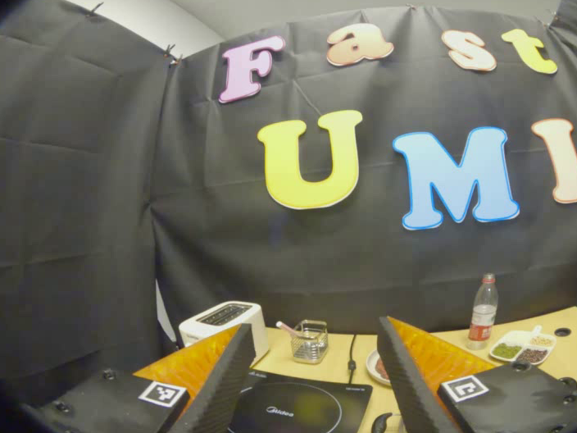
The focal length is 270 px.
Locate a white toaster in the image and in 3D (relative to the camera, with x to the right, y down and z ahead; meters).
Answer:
(220, 318), at (-0.169, 0.283, 0.583)

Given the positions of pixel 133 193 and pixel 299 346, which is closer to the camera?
pixel 299 346

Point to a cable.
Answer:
[352, 363]

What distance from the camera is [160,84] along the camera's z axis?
3.500 ft

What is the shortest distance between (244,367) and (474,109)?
899 mm

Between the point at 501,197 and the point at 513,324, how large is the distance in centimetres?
44.2

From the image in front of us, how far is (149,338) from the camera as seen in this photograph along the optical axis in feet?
2.598

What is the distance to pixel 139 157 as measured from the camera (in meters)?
0.940

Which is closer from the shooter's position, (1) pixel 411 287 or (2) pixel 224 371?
(2) pixel 224 371

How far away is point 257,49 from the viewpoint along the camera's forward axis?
91.7 centimetres

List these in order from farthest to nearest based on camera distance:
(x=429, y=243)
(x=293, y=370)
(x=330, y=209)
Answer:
(x=330, y=209) > (x=429, y=243) > (x=293, y=370)

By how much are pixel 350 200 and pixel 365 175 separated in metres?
0.095

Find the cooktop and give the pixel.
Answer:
(292, 423)

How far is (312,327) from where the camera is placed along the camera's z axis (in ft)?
2.178

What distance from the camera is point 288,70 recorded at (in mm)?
848

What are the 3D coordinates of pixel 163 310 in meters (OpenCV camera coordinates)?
(-0.534, 0.449, 0.954)

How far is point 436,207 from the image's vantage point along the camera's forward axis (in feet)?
2.100

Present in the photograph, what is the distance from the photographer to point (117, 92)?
2.754 feet

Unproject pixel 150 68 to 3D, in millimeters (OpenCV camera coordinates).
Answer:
(-732, -848, 1005)

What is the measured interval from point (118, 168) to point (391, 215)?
3.204 ft

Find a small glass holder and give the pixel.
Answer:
[308, 339]
